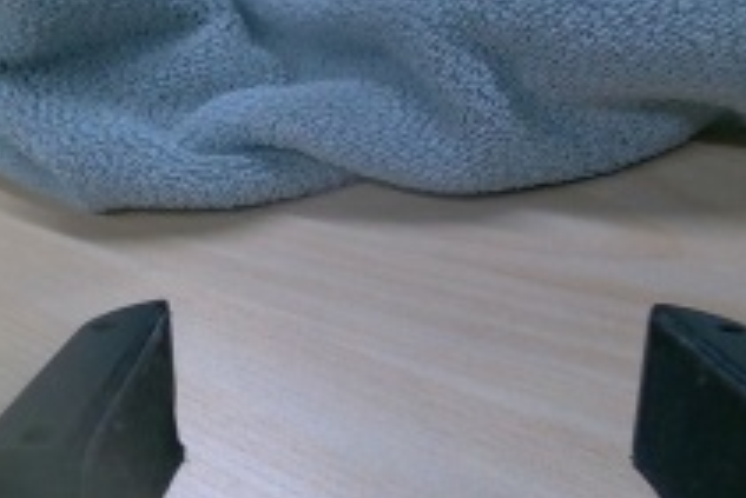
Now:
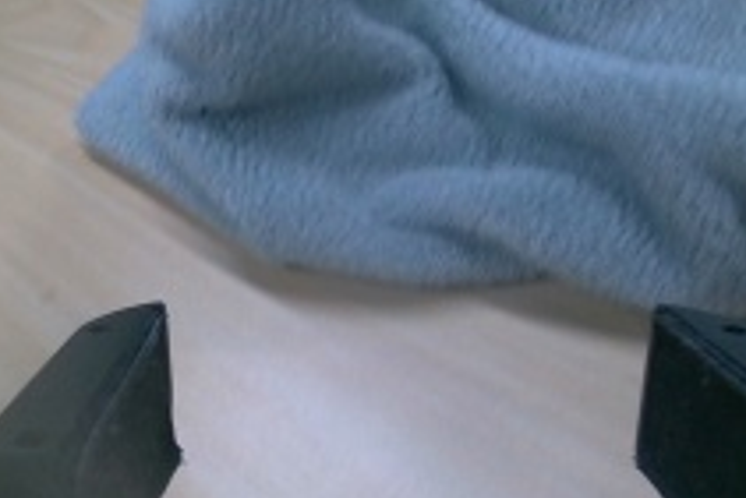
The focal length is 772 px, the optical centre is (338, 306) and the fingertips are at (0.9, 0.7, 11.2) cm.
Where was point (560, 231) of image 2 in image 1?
[348, 126]
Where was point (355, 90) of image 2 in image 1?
[151, 31]
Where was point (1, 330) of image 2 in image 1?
out of view
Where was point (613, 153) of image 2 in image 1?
[386, 48]
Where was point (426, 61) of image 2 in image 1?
[216, 0]
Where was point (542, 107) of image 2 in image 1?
[320, 17]
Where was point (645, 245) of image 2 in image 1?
[425, 128]
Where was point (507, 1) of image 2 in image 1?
out of view
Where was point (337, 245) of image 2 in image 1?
[147, 175]
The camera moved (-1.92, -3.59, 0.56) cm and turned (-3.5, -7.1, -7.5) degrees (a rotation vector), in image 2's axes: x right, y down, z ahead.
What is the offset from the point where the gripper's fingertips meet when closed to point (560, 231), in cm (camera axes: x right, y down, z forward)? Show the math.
Same point in image 1: (348, 126)
Lens distortion: small
Corrected for the turn = (348, 126) rotated by (3.5, 7.1, 7.5) degrees = (472, 83)
Disparity in y = 83 − 231 = -148 px
Pixels from centre = 83 − 306 = -223 px
Depth = (focal length × move down − pixels from centre × move ahead) / disparity = (772 × (-3.59) − (-223) × 0.56) / (-148) = (-2771.48 − (-124.88)) / (-148) = -2646.6 / (-148) = 17.9 cm
Right of the camera = (x − centre x) × depth / focal length = (560 − 338) × 17.9 / 772 = 5.1 cm
Down from the camera = (y − centre y) × depth / focal length = (231 − 306) × 17.9 / 772 = -1.7 cm
Offset = (right, down, depth) − fingertips = (5.1, -1.7, 17.9) − (0.9, 0.7, 11.2) = (4.2, -2.4, 6.7) cm
Between the fingers? no
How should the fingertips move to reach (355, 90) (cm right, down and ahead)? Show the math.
Same point in image 1: (151, 31)
Lens distortion: small
Corrected for the turn = (151, 31) rotated by (3.5, 7.1, 7.5) degrees = (287, -34)
Disparity in y = -34 − 90 = -124 px
Pixels from centre = -34 − 306 = -340 px
Depth = (focal length × move down − pixels from centre × move ahead) / disparity = (772 × (-3.59) − (-340) × 0.56) / (-124) = (-2771.48 − (-190.4)) / (-124) = -2581.08 / (-124) = 20.8 cm
Right of the camera = (x − centre x) × depth / focal length = (355 − 338) × 20.8 / 772 = 0.5 cm
Down from the camera = (y − centre y) × depth / focal length = (90 − 306) × 20.8 / 772 = -5.8 cm
Offset = (right, down, depth) − fingertips = (0.5, -5.8, 20.8) − (0.9, 0.7, 11.2) = (-0.4, -6.5, 9.6) cm
Between the fingers? no
